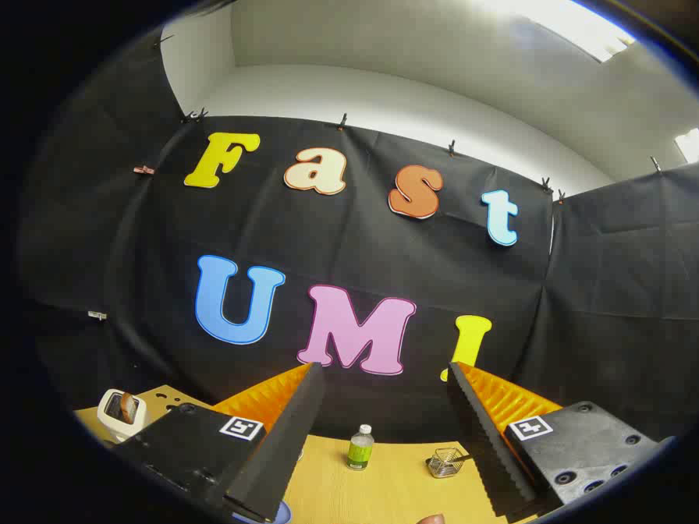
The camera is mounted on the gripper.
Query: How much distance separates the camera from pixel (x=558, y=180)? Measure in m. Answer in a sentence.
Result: It's roughly 1.15 metres from the lens.
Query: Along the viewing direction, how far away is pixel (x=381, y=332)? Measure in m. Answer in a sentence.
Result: The camera is 0.81 metres from pixel (x=381, y=332).
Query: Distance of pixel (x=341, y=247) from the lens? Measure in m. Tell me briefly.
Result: 0.87 metres from the camera.
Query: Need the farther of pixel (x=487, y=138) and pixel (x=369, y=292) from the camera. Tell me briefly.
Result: Pixel (x=487, y=138), by depth.
